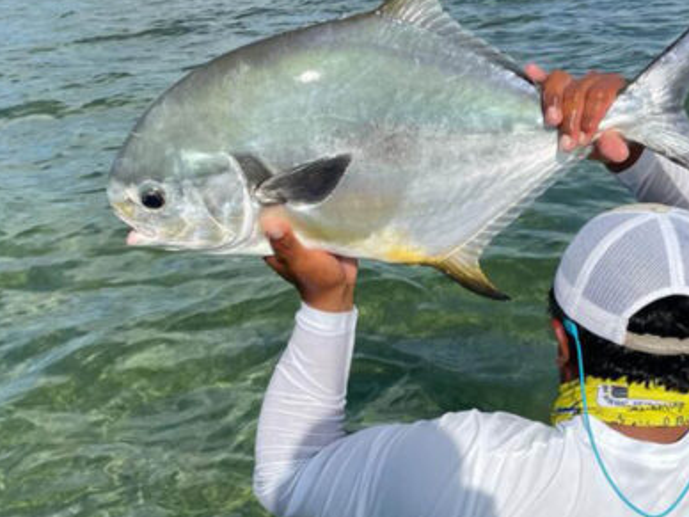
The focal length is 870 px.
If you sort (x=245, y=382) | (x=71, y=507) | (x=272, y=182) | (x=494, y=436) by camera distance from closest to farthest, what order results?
1. (x=494, y=436)
2. (x=272, y=182)
3. (x=71, y=507)
4. (x=245, y=382)

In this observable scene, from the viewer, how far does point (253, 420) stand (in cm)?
397

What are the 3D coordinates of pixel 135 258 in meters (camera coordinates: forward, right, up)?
(5.91, -1.36, 0.00)

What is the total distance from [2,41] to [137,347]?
1389 centimetres

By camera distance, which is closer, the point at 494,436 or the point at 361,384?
the point at 494,436

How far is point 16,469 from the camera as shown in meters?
3.80

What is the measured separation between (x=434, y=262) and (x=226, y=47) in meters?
11.9

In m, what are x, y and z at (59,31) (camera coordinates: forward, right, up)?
(17.80, -5.52, 4.44)

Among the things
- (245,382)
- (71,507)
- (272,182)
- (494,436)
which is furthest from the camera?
(245,382)

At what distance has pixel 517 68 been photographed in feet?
7.23

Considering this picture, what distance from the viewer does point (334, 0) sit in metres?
18.1

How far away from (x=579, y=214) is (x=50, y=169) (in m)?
4.75

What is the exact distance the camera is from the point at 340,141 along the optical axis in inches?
84.4

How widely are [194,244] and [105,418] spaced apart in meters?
2.23

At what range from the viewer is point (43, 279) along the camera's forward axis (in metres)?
5.68

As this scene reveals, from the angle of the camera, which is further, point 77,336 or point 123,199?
point 77,336

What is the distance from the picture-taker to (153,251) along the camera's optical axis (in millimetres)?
6075

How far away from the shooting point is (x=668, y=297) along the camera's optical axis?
1541 mm

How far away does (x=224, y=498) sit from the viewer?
3.50 m

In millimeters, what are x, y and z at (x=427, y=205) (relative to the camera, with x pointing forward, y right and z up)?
(2221, 213, 136)

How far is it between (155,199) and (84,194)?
17.3 feet

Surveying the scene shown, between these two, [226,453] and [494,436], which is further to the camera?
[226,453]

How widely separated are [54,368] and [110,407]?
511mm
